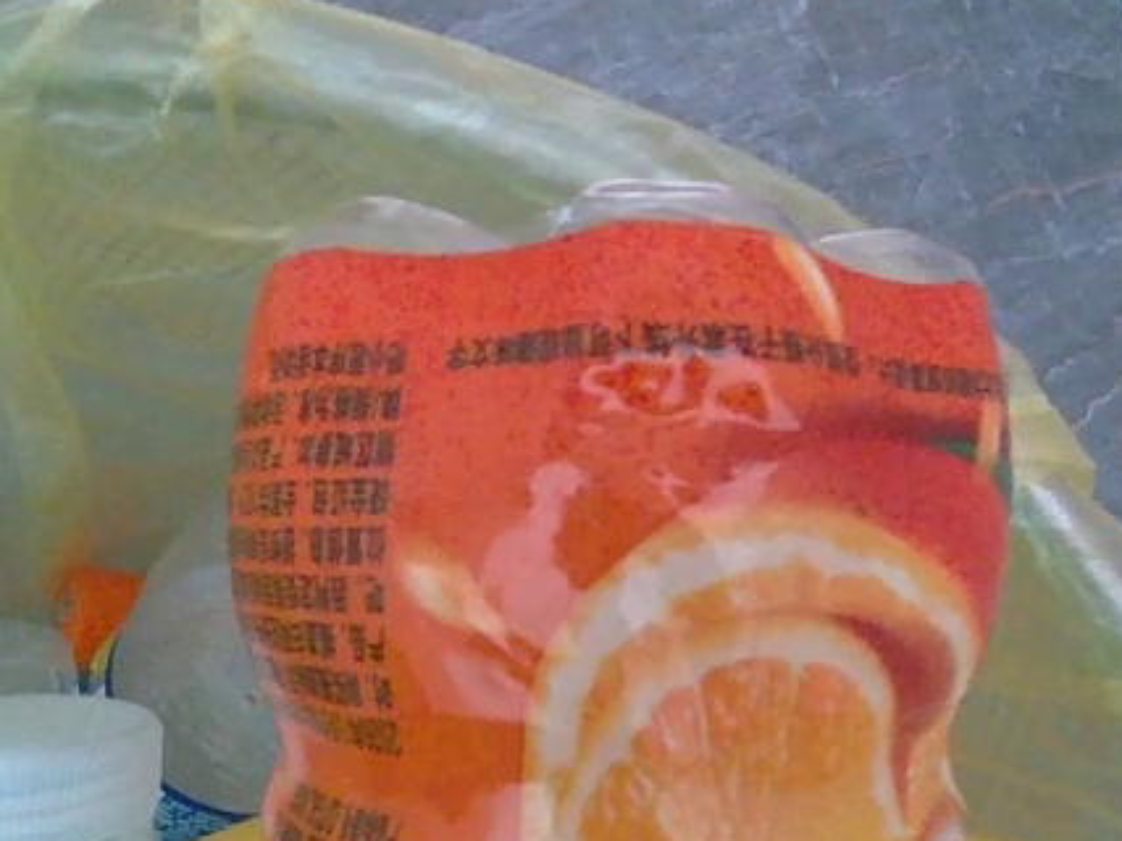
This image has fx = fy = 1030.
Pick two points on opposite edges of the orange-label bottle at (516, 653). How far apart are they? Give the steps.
True span ≈ 4.7 cm
Edges: (256, 653), (984, 653)
Span in pixels = 984 - 256 = 728 px
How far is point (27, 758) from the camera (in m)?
0.130
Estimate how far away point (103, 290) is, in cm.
13.9
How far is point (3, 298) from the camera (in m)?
0.134
